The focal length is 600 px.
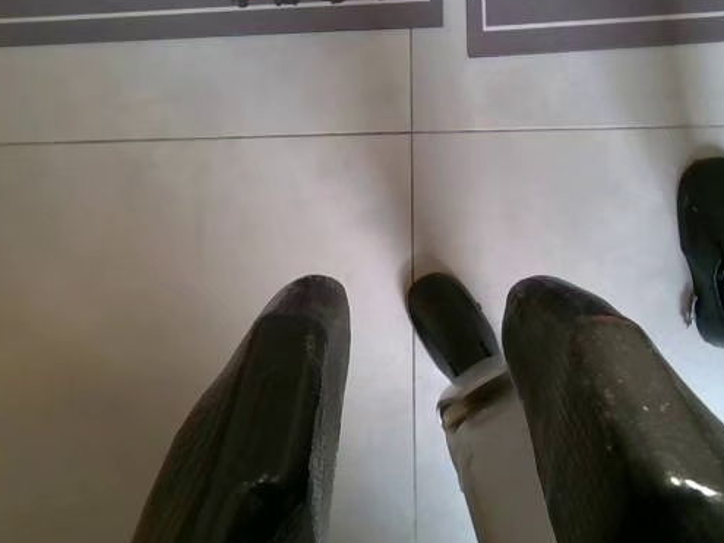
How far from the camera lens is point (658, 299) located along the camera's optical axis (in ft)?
2.00

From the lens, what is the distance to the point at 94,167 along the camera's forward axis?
66.0 centimetres

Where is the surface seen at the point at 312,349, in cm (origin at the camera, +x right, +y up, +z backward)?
(-0.6, -0.9, -7.0)

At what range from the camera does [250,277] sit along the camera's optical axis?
65.4 centimetres

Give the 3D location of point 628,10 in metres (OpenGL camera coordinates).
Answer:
(0.271, 0.265, -0.580)

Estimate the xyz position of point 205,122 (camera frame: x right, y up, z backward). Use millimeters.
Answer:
(-169, 162, -641)

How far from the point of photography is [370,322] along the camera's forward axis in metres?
0.65

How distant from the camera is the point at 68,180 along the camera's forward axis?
26.18 inches

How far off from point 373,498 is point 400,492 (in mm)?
30

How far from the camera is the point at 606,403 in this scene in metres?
0.06

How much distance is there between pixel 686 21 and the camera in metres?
0.58

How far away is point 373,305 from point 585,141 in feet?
0.92

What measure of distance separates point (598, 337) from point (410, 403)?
1.958ft

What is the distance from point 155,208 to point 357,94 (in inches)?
9.99

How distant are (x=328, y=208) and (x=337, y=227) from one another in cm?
2.2

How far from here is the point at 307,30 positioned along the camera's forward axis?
616mm

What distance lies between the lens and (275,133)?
63.3 cm

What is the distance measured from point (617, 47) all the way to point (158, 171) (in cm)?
50.3
